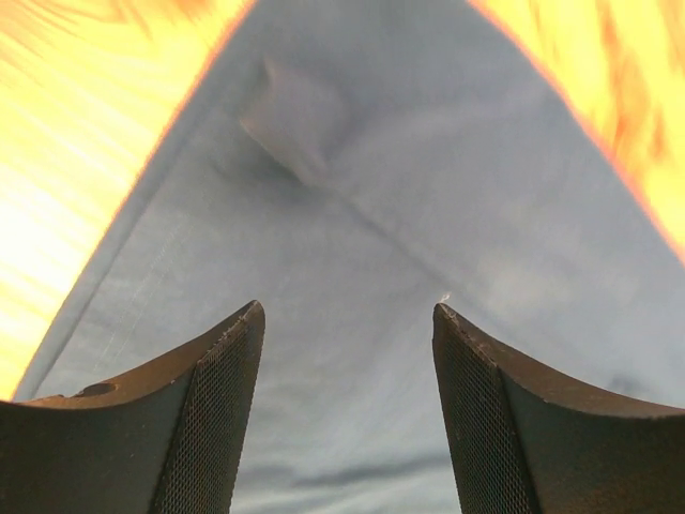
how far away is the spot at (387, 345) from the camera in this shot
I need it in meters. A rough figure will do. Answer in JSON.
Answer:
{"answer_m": 0.26}
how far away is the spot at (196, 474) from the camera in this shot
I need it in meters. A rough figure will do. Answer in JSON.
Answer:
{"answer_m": 0.09}
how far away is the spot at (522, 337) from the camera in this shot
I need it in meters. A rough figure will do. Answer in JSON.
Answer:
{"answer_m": 0.29}
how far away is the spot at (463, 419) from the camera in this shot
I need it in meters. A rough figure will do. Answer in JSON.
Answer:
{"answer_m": 0.11}
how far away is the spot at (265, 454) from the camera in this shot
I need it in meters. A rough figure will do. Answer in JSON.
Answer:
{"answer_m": 0.25}
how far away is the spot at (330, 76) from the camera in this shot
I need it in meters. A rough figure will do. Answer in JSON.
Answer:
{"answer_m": 0.20}
